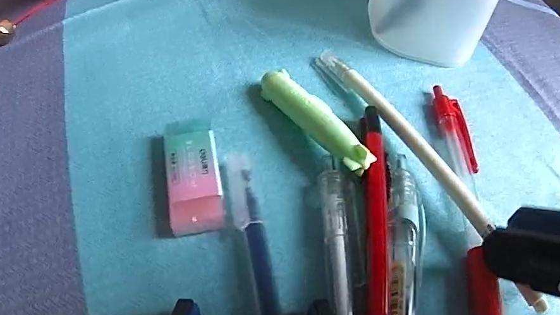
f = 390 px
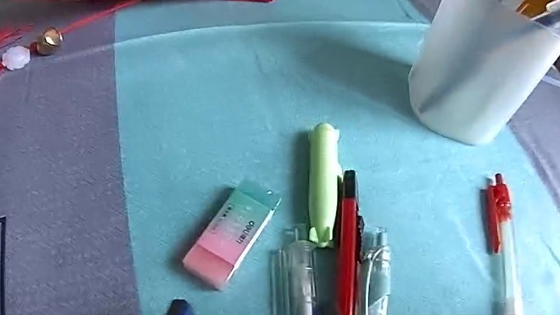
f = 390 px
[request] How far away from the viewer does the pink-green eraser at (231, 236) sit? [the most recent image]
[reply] About 0.158 m.
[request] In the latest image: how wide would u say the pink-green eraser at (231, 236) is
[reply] The pink-green eraser at (231, 236): about 0.020 m.
